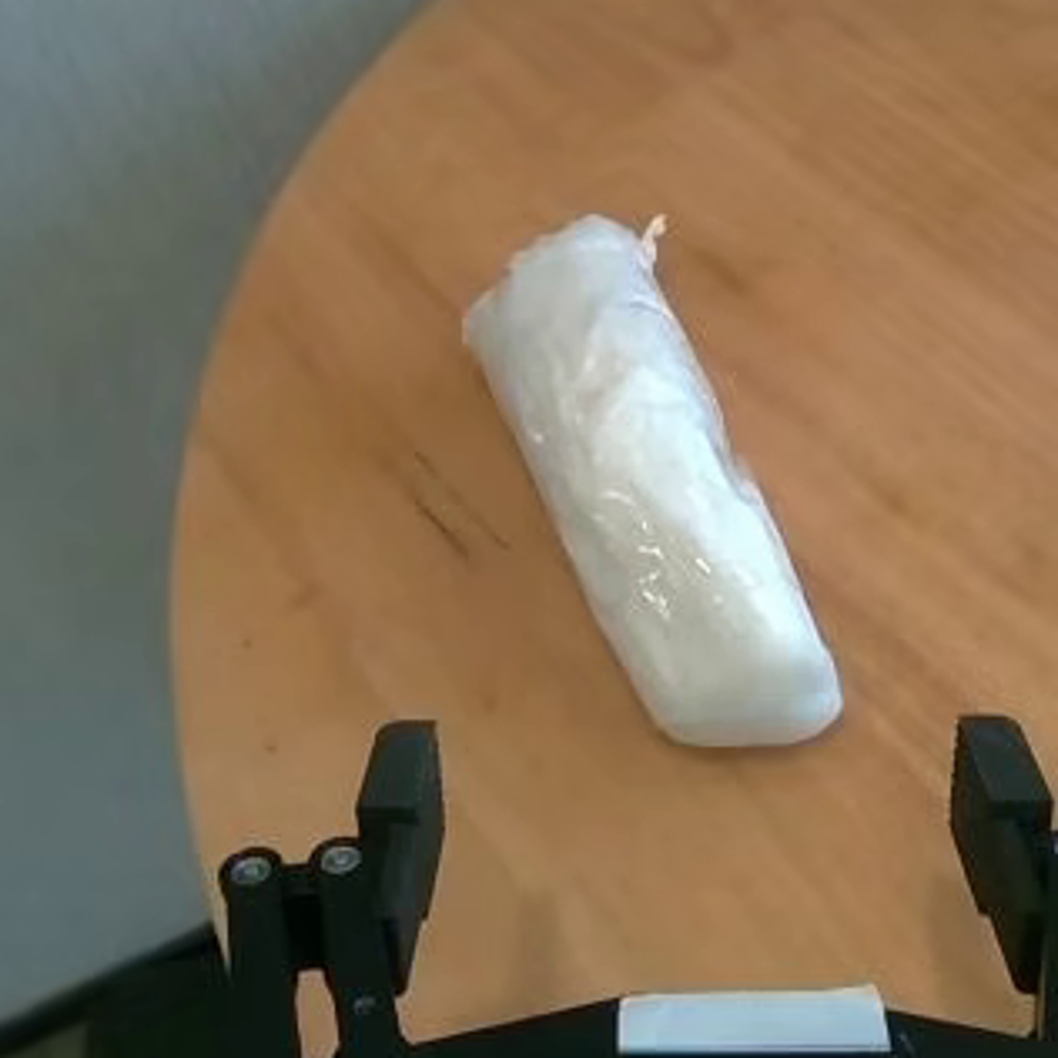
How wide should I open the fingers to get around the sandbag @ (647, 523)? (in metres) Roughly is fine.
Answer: Roughly 0.04m.
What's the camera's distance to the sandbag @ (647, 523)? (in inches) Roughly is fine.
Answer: Maybe 10in.
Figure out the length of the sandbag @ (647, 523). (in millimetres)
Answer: I make the sandbag @ (647, 523) about 129mm.
